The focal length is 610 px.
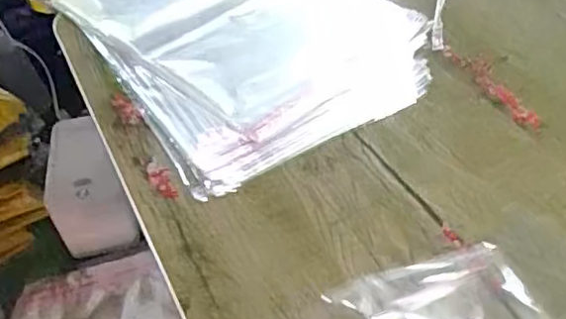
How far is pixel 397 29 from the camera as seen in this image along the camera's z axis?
67.5 centimetres

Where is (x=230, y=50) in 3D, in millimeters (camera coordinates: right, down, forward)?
(-61, -128, 717)

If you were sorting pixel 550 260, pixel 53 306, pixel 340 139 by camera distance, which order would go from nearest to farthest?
pixel 550 260 → pixel 340 139 → pixel 53 306

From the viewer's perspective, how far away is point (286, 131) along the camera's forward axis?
1.927 feet

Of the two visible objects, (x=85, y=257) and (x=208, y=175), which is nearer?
(x=208, y=175)

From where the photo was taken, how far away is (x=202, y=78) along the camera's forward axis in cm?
63.9

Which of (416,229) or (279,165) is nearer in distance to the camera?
(416,229)

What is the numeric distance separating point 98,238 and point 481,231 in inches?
27.52

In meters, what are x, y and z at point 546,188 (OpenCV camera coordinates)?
(0.229, 0.026, 0.515)

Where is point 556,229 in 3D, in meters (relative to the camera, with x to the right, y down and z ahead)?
(0.225, 0.058, 0.489)

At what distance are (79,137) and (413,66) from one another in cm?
58.7

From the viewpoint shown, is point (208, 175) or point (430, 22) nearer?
point (208, 175)

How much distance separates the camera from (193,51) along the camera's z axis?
71.0cm

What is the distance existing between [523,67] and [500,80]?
0.04 m

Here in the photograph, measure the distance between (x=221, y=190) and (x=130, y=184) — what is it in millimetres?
83

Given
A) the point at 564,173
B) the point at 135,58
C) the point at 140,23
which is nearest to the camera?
the point at 564,173

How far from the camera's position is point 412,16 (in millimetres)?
693

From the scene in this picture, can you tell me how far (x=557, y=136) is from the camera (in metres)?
0.56

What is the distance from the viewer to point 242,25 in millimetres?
723

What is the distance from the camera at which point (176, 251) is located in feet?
1.67

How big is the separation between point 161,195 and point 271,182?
0.10 metres

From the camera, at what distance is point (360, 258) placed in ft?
1.60

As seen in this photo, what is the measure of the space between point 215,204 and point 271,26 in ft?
0.90
